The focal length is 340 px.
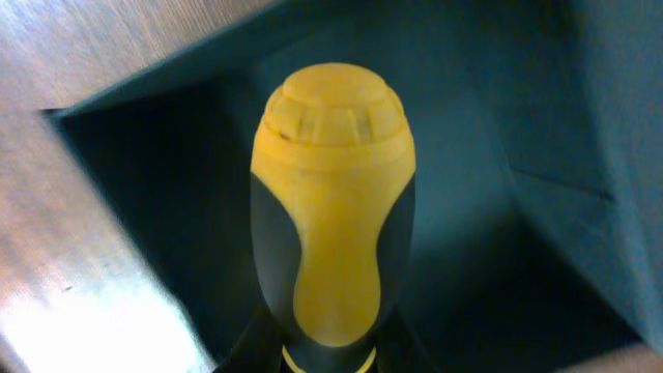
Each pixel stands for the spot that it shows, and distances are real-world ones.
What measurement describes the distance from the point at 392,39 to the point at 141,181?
0.150 meters

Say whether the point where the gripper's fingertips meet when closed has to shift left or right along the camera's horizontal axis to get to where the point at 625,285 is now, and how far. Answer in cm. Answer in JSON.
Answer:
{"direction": "right", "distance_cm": 13.2}

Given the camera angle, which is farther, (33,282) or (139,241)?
(33,282)

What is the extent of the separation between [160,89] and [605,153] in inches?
7.43

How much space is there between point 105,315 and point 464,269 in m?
0.248

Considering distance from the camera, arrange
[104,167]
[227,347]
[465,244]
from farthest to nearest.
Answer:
1. [465,244]
2. [227,347]
3. [104,167]

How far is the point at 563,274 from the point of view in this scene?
192 millimetres

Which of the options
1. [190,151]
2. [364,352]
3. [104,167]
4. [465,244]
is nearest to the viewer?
[364,352]

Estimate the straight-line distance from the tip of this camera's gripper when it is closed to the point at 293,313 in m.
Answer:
0.025

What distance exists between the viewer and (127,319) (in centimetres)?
23.1

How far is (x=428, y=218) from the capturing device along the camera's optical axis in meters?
0.216

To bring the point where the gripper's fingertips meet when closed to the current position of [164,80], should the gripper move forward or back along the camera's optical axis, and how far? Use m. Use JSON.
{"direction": "forward", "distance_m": 0.040}

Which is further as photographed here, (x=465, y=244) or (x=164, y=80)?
(x=465, y=244)

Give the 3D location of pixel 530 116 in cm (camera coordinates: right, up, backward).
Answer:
(10.2, 3.5, -16.8)

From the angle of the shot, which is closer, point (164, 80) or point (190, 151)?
point (164, 80)

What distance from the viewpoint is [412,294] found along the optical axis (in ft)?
0.747

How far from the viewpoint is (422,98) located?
0.650 feet

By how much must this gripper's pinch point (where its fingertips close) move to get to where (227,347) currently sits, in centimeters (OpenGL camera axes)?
(-4.8, -4.3, -6.6)

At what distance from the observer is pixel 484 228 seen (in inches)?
8.57

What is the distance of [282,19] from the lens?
14.6cm

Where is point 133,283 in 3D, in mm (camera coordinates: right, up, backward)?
(-131, -66, -225)

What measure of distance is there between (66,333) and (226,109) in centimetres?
19.6

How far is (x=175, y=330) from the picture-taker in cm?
23.4

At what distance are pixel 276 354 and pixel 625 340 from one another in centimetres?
17.3

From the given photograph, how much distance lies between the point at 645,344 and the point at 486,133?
0.409 feet

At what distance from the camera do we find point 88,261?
0.220m

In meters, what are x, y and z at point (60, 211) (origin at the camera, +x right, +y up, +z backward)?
(-0.170, -0.017, -0.212)
